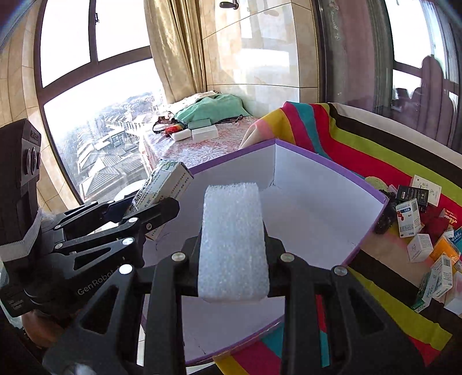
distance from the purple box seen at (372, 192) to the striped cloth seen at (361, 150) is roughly 29 cm
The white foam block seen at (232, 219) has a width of 3 cm.
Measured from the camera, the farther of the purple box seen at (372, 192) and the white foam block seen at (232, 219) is the purple box.
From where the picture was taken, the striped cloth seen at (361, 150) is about 40 cm away.
